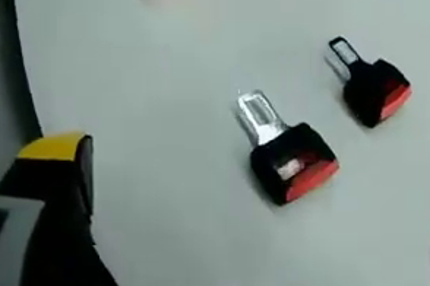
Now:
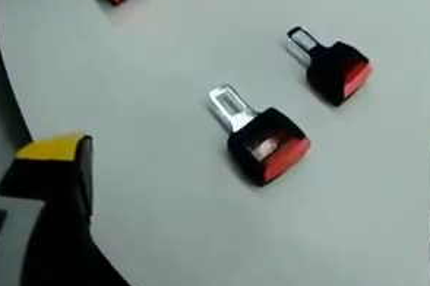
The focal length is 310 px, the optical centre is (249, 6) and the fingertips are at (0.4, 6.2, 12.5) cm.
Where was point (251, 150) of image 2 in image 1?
[276, 168]
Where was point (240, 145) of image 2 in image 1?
[265, 160]
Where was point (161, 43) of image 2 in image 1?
[193, 34]
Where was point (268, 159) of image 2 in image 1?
[293, 179]
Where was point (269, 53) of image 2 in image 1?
[307, 62]
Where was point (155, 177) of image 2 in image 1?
[170, 183]
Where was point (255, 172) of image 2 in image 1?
[276, 191]
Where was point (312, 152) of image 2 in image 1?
[339, 175]
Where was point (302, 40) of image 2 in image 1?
[342, 51]
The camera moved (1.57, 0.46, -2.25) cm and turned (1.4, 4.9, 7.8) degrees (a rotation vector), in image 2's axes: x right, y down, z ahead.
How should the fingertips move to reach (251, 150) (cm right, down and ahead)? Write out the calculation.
Same point in image 1: (276, 168)
Lens distortion: too large to triangulate
Depth by eye ≈ 19.8 cm
Right of the camera ≈ 0.1 cm
Down from the camera ≈ 10.0 cm
Offset = (right, down, depth) − fingertips = (0.1, 10.0, 19.8) − (0.4, 6.2, 12.5) = (-0.3, 3.8, 7.3) cm
Would the fingertips close on that exact spot? no
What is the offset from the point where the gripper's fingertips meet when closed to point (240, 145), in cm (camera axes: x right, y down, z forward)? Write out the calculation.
Same point in image 1: (265, 160)
Lens distortion: too large to triangulate
Depth by eye ≈ 20.3 cm
Right of the camera ≈ -0.6 cm
Down from the camera ≈ 9.8 cm
Offset = (right, down, depth) − fingertips = (-0.6, 9.8, 20.3) − (0.4, 6.2, 12.5) = (-1.0, 3.6, 7.8) cm
Would the fingertips close on that exact spot? no
